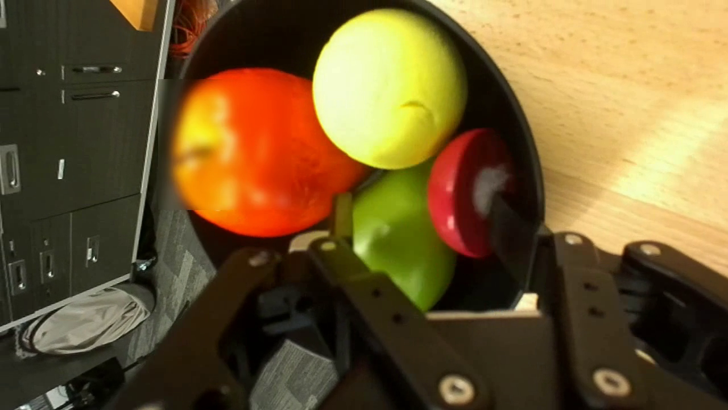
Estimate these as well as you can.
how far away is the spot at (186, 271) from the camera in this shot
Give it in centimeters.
217.8 centimeters.
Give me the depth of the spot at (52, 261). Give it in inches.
69.8 inches.
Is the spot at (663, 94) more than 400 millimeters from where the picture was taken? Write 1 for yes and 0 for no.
0
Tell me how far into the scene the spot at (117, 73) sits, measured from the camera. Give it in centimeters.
148.0 centimeters.
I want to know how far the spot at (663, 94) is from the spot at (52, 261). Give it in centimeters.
218.2 centimeters.
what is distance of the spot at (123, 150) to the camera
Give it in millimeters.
1707 millimeters.
